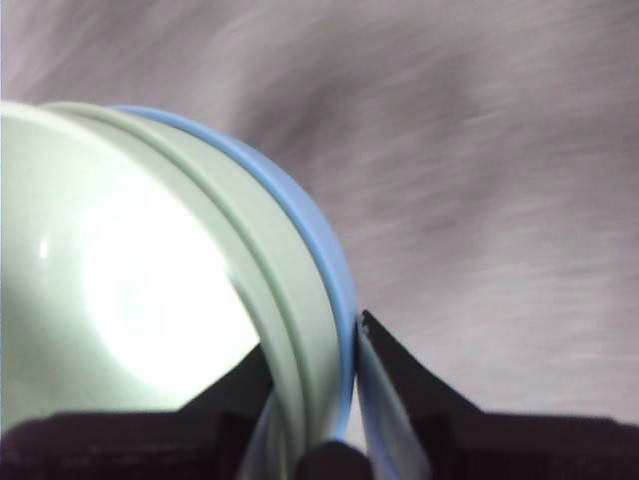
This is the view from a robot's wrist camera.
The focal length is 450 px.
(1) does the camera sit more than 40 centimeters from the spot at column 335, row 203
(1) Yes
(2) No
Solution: (2)
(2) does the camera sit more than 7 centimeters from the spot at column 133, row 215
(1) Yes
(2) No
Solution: (1)
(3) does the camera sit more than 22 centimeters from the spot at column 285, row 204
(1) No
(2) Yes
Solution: (1)
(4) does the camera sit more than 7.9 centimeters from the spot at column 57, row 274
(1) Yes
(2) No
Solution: (1)
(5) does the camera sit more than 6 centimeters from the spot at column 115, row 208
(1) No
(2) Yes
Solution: (2)
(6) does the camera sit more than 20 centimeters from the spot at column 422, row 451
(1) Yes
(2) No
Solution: (2)
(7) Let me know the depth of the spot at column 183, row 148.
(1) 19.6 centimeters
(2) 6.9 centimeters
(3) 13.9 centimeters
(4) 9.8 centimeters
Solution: (4)
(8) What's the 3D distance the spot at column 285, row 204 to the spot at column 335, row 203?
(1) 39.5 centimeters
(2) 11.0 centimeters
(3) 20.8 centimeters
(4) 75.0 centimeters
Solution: (2)
